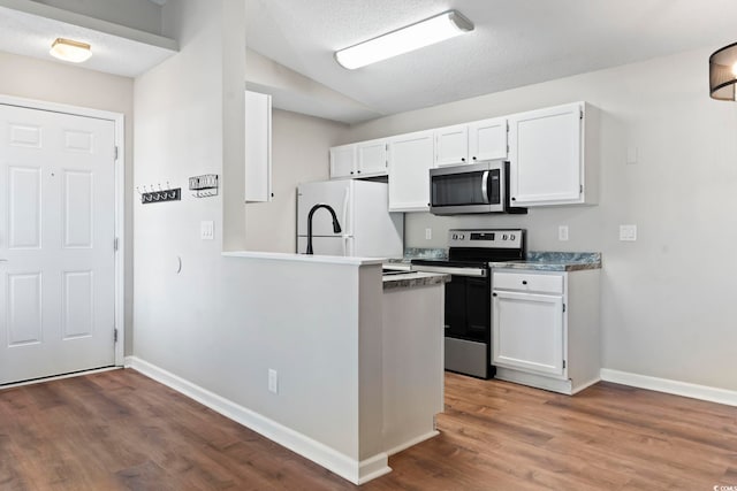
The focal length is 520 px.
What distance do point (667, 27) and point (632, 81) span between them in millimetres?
502

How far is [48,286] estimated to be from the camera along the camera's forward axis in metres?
3.91

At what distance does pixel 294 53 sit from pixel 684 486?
3833 millimetres

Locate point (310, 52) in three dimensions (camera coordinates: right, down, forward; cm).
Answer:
(-47, -155, 418)

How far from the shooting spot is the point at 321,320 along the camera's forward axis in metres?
2.47

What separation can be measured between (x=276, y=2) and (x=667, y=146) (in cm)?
288

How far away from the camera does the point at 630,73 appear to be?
371cm

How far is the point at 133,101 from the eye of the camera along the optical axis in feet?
14.1

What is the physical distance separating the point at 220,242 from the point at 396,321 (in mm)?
1318

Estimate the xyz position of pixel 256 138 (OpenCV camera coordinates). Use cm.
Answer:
(-78, -75, 362)

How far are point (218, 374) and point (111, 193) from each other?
1.94 meters

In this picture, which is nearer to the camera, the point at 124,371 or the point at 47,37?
the point at 47,37

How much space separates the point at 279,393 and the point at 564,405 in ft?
6.00

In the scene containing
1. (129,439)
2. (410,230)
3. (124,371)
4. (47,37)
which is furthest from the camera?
(410,230)

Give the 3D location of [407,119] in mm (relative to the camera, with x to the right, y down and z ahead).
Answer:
(379, -1244, 5113)

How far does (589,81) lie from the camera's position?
12.8 ft

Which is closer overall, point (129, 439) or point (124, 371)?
point (129, 439)

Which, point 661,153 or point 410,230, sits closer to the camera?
point 661,153

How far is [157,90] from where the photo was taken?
13.1 feet

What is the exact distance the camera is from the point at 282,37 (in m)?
4.04

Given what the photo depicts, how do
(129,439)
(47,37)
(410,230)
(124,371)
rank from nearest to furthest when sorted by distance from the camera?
(129,439) < (47,37) < (124,371) < (410,230)

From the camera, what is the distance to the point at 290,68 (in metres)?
4.49

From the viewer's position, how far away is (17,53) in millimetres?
3742
